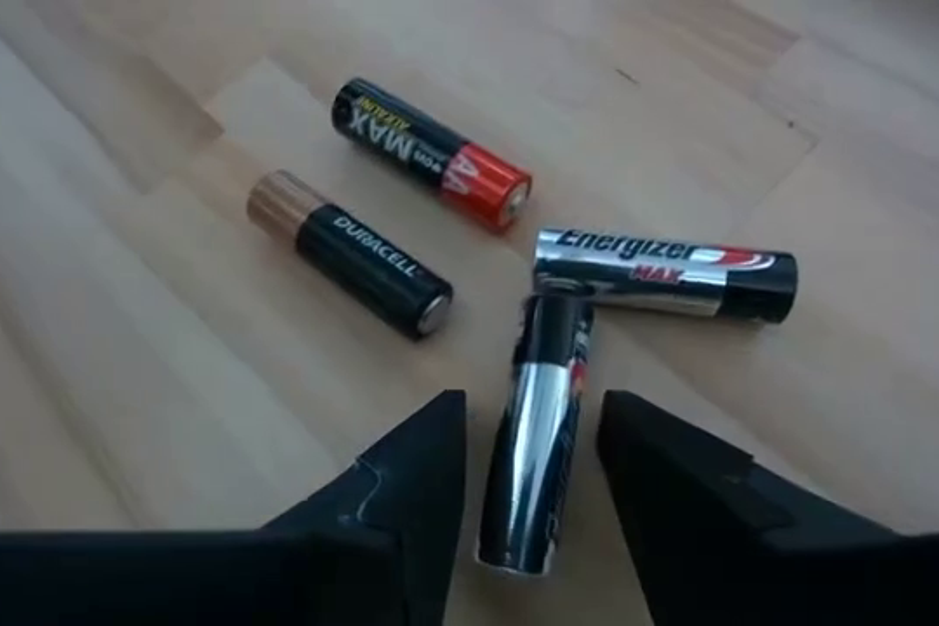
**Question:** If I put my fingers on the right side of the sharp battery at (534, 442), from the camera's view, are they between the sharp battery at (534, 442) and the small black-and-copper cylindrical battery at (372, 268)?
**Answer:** no

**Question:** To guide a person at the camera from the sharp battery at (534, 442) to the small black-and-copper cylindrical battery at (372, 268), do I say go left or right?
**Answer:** left

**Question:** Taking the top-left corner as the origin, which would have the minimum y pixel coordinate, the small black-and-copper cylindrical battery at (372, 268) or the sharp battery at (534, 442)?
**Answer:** the small black-and-copper cylindrical battery

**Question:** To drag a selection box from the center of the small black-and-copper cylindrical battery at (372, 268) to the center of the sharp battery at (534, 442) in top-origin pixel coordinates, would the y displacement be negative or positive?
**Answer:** positive

